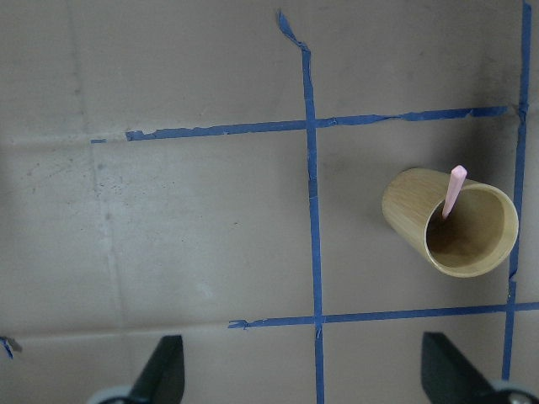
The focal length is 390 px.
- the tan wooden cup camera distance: 15.0 in.
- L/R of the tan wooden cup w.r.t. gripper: Right.
